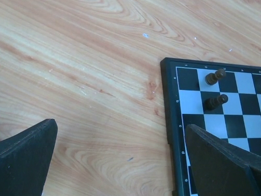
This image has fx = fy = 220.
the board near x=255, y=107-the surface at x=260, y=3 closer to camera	The board near x=255, y=107
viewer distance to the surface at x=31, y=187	10.8 centimetres
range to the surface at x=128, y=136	27.1 centimetres
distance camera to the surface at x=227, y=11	38.7 centimetres
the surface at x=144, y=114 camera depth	28.6 centimetres
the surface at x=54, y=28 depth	28.1 centimetres
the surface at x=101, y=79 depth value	28.1 centimetres
